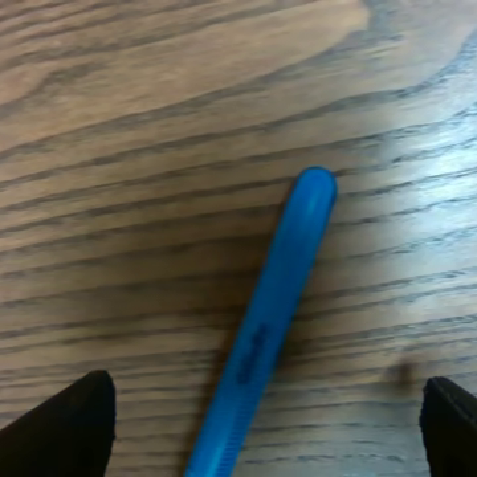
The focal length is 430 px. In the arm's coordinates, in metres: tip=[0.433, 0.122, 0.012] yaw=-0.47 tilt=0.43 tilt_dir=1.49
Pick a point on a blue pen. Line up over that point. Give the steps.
Blue pen: at (277, 305)
Going straight down, the gripper lands at: (273, 379)
Offset right in the picture: about 0.001 m
Offset up in the picture: about 0.018 m
Picture right, in the arm's axes = (cos(yaw), sin(yaw)) = (cos(-0.47), sin(-0.47)) = (0.892, -0.453)
Picture up, in the arm's axes = (-sin(yaw), cos(yaw)) = (0.453, 0.892)
Move = offset right * picture right + offset up * picture up = 0.001 * (0.892, -0.453) + 0.018 * (0.453, 0.892) = (0.009, 0.016) m
Target = tip + move = (0.433, 0.122) + (0.009, 0.016) = (0.442, 0.138) m
Length of the move = sqrt(0.009^2 + 0.016^2) = 0.018 m
Already lined up (within 0.02 m)? 0.018 < 0.02, so yes
